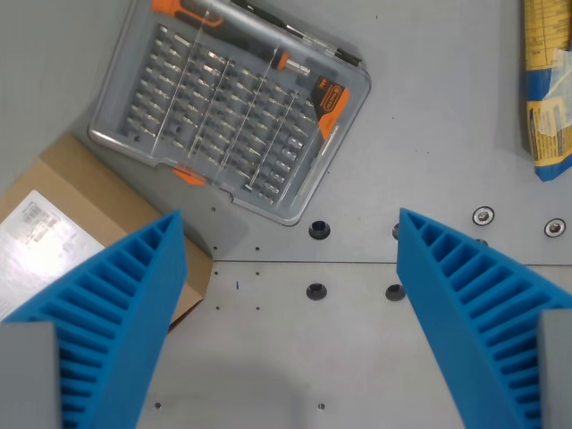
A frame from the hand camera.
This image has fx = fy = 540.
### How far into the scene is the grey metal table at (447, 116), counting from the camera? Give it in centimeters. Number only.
41.3

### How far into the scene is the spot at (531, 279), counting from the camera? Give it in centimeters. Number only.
10.5

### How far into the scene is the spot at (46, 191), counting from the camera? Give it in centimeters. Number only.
37.4

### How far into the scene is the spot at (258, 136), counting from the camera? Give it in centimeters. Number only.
39.9

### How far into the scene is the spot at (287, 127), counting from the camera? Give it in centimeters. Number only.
39.5

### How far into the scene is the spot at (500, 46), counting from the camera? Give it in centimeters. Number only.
39.1

